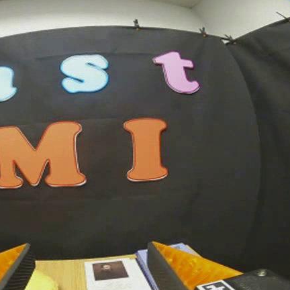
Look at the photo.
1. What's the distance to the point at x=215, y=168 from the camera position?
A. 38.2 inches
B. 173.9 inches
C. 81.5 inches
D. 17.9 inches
A
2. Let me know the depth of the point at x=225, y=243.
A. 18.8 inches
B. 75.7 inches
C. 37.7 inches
C
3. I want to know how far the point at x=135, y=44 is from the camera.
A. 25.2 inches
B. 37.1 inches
B
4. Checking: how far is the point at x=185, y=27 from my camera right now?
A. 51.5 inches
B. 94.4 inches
A
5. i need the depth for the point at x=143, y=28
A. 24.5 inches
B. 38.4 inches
B
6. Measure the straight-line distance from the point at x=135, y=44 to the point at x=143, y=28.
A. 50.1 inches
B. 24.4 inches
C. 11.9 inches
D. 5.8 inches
D
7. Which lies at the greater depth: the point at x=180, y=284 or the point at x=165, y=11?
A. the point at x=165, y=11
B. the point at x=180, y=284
A
